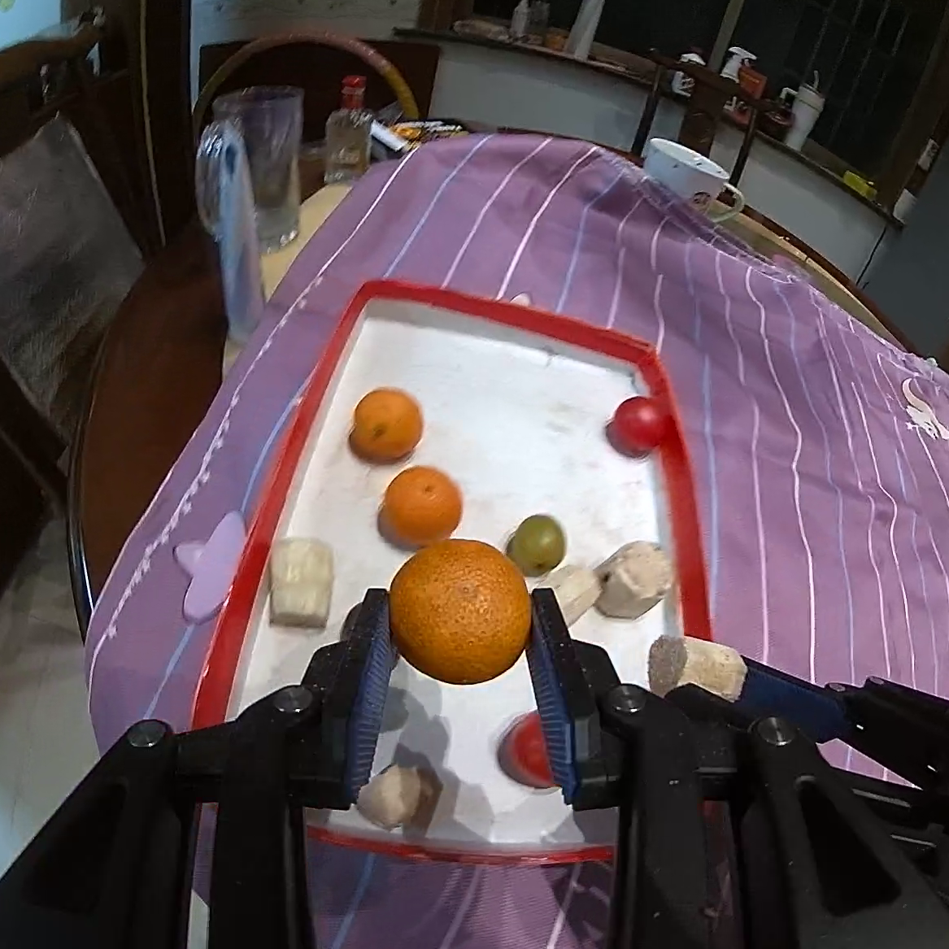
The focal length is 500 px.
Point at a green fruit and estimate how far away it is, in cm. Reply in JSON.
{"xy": [537, 547], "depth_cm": 22.1}
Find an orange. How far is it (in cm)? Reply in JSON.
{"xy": [460, 602], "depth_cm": 10.4}
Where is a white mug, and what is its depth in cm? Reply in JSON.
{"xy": [686, 172], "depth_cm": 43.7}
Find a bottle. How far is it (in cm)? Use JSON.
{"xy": [351, 121], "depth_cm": 45.5}
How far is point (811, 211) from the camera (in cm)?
130.0
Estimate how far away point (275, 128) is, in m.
0.33
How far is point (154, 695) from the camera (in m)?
0.19
